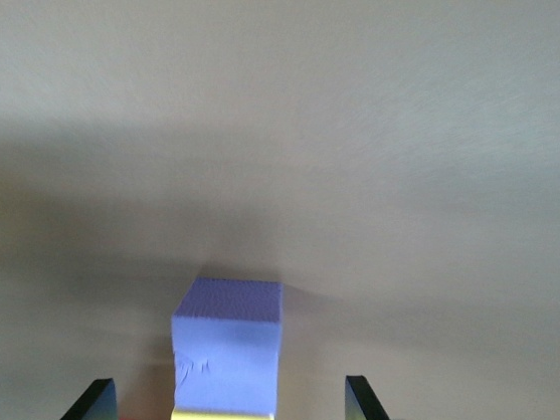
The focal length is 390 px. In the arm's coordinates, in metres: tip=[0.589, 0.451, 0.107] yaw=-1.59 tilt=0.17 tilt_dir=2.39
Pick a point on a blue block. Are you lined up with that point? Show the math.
Blue block: at (226, 322)
Going straight down, the gripper lands at: (245, 335)
Gap right in the picture ~ -0.009 m
Gap up in the picture ~ 0.007 m
Picture right, in the arm's axes = (cos(yaw), sin(yaw)) = (cos(-1.59), sin(-1.59)) = (-0.019, -1.000)
Picture up, in the arm's axes = (-sin(yaw), cos(yaw)) = (1.000, -0.019)
Move = gap right * picture right + gap up * picture up = -0.009 * (-0.019, -1.000) + 0.007 * (1.000, -0.019) = (0.007, 0.009) m
Goal = tip + move = (0.589, 0.451) + (0.007, 0.009) = (0.596, 0.460) m
Length of the move = sqrt(0.007**2 + 0.009**2) = 0.011 m
Lined up (within 0.02 m)? 0.011 < 0.02, so yes
